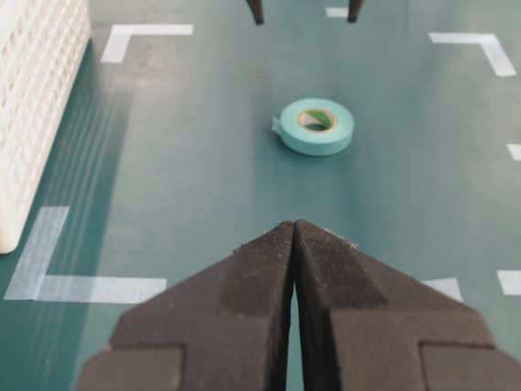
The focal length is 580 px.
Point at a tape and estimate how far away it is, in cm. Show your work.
Pixel: (313, 126)
Edge pixels: (273, 120), (352, 133)
Span in the image = √((352 - 273)² + (133 - 120)²) = 80 px
Real span ≈ 6.2 cm
Distance from the camera = focal length × real span / span in the image = 580 × 6.2 / 80 = 45.0 cm
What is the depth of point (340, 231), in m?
0.366
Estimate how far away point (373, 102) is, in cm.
46.5
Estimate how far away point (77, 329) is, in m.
0.310
